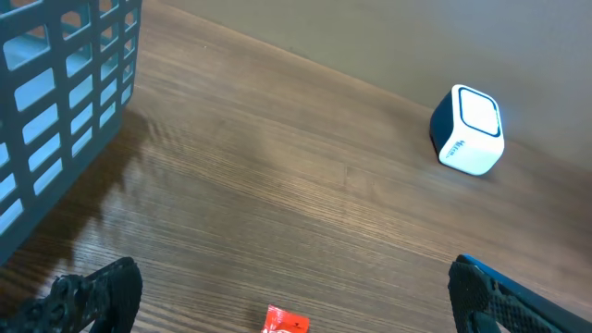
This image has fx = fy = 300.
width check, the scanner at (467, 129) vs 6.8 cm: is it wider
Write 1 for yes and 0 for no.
1
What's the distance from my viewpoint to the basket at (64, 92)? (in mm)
170 mm.
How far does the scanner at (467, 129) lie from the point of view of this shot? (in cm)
44.0 cm.
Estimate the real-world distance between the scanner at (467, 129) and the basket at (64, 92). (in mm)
470 mm.
